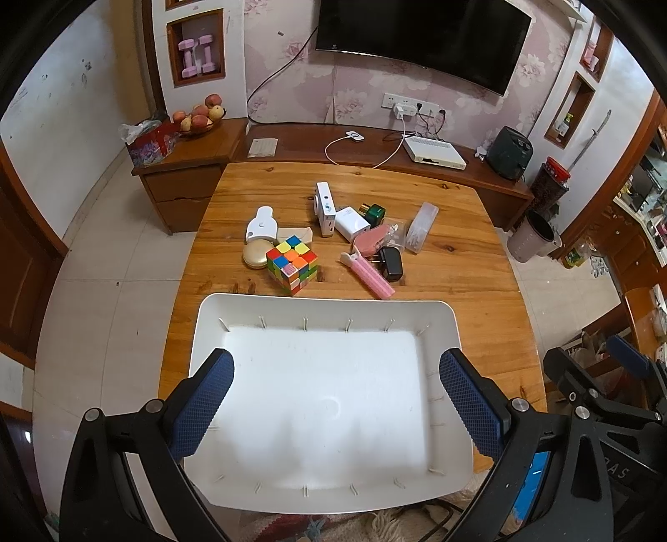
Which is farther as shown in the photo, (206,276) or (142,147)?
(142,147)

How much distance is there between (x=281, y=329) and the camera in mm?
354

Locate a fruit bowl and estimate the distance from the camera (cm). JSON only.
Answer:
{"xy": [200, 119], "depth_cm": 84.7}

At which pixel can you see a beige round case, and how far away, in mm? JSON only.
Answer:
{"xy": [256, 254], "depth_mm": 398}

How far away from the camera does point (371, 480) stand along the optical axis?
0.843 feet

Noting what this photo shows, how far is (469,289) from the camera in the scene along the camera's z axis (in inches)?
16.94

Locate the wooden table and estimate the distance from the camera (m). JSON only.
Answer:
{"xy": [458, 267], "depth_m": 0.455}

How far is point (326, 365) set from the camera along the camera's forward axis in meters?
0.336

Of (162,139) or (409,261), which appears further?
(162,139)

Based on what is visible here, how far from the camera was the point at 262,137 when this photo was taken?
1142 mm

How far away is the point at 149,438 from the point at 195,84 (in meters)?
1.416

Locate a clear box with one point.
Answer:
(421, 227)

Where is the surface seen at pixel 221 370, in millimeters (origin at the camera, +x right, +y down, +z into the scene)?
(-49, 39, 98)

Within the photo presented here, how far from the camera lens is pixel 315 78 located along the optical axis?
1.012 meters

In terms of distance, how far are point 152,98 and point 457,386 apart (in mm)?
3233

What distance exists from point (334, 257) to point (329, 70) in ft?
3.770

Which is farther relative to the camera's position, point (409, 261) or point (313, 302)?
point (409, 261)

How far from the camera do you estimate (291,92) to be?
1.077m

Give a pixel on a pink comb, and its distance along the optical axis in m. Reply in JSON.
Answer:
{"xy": [369, 275], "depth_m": 0.396}

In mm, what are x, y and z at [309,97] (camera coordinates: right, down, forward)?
(-131, -964, 1110)

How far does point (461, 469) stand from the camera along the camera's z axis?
0.216 m

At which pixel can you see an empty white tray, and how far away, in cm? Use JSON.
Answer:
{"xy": [325, 308], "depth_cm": 31.9}

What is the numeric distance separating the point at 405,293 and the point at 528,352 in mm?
284
